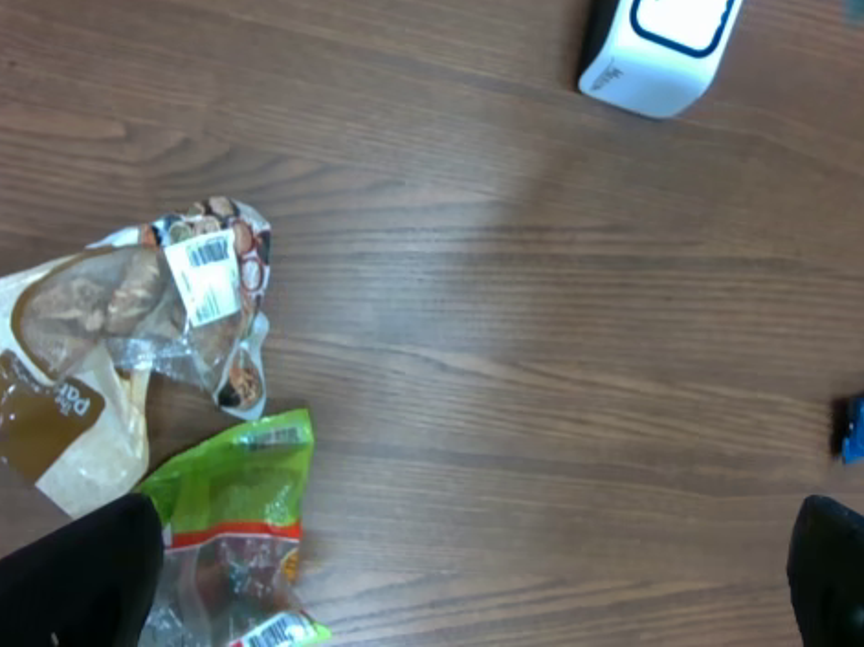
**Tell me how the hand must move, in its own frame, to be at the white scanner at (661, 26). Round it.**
14 cm right / 7 cm up / 40 cm forward

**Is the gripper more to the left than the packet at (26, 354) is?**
no

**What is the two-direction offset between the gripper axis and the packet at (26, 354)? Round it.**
25 cm left / 9 cm down

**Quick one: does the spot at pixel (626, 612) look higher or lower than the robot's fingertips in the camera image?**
lower

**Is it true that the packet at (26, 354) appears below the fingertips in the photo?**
no

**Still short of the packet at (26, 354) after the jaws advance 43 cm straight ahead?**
no

